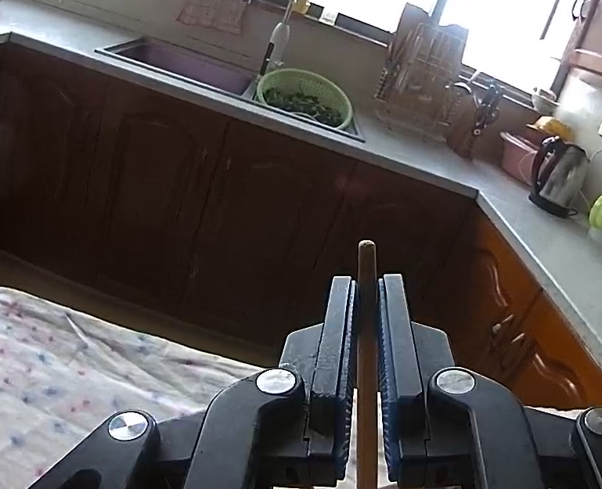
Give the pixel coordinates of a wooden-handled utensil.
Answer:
(366, 436)

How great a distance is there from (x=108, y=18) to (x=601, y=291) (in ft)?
5.998

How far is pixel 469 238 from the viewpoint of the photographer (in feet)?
4.231

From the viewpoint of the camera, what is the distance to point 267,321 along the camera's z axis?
5.063ft

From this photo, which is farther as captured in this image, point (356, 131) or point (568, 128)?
point (568, 128)

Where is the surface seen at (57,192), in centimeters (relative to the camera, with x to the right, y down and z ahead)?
(-74.4, -12.9, 133.6)

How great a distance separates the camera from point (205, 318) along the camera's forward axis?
155.0cm

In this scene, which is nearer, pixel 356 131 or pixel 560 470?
pixel 560 470

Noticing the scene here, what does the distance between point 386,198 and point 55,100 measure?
97.4cm

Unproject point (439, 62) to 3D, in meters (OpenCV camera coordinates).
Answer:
(0.472, -0.621, 1.526)

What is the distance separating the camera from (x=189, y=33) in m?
1.608

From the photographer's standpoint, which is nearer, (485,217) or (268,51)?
(485,217)

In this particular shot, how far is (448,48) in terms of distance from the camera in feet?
5.013

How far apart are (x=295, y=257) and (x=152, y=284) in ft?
1.548

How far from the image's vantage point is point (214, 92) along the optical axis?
4.117ft

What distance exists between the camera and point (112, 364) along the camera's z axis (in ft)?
1.465

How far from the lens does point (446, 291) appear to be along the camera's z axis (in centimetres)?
132.8

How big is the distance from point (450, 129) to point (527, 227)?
613 mm
